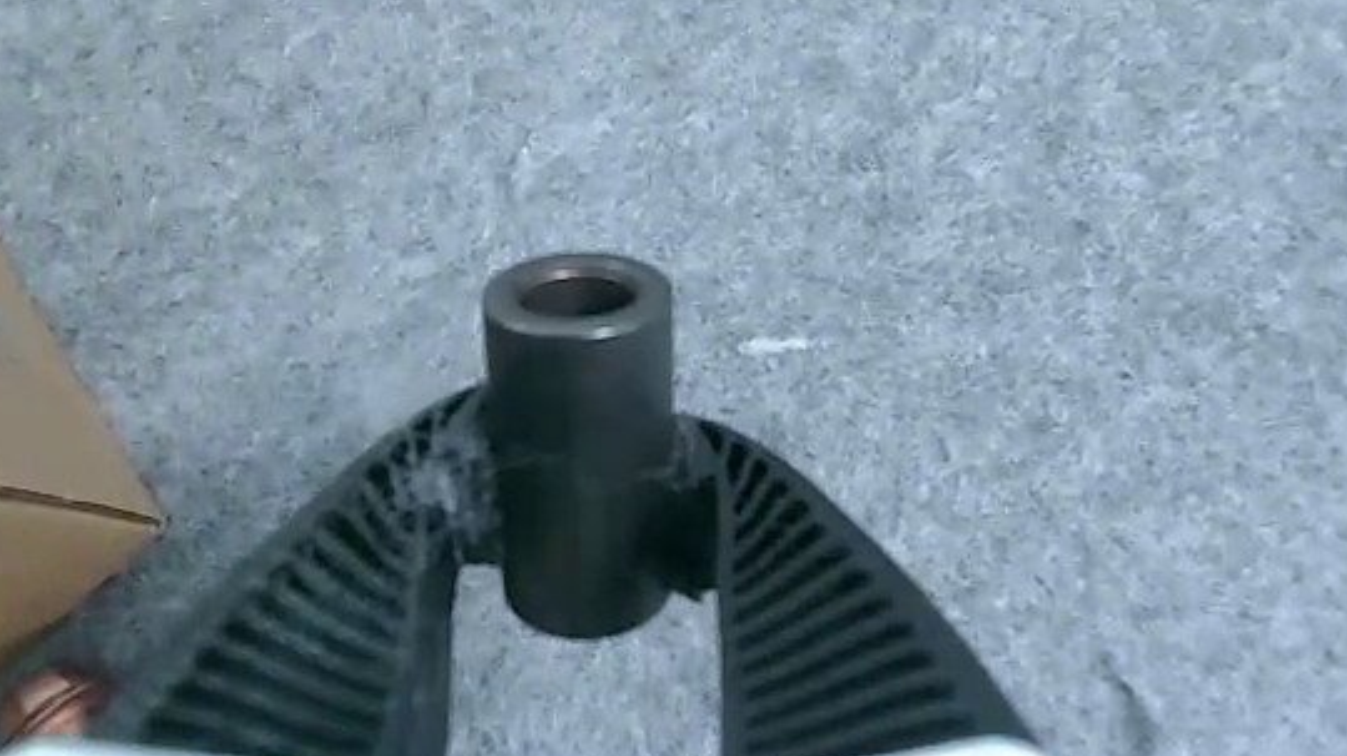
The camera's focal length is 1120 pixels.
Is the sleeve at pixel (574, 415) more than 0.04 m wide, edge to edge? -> No
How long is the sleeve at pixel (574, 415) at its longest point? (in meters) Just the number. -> 0.039
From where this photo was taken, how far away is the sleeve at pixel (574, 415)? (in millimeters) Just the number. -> 107
